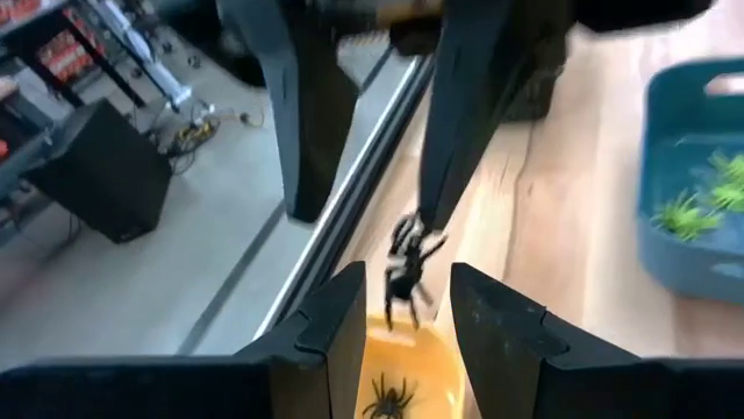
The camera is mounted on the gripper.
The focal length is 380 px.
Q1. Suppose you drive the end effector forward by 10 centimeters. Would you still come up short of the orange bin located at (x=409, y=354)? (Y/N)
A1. N

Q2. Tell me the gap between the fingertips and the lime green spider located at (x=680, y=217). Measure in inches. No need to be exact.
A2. approximately 9 inches

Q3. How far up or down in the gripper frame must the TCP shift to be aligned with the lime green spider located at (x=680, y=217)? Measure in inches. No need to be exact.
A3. down 1 inch

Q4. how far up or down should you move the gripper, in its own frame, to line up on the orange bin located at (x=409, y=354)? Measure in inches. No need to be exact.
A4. down 4 inches

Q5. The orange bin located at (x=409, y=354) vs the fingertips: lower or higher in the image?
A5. lower

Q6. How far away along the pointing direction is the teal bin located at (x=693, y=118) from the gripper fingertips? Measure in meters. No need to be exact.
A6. approximately 0.18 meters

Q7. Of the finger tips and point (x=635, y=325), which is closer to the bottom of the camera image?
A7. point (x=635, y=325)

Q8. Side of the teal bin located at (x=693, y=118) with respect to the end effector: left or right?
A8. right

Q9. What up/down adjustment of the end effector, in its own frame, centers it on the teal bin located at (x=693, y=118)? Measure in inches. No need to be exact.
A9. up 1 inch

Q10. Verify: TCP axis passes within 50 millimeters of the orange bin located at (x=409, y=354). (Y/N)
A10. N

